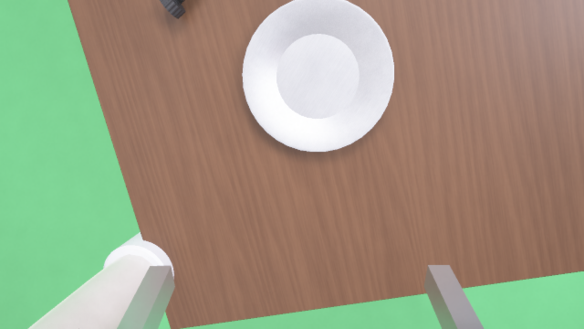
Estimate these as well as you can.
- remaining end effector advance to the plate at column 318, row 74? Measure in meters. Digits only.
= 0.301
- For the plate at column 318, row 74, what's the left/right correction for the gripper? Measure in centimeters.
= right 2.3
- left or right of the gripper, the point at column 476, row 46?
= right
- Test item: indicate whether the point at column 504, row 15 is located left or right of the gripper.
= right
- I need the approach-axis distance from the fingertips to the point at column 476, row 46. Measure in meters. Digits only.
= 0.293
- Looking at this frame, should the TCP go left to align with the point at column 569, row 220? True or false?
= False.
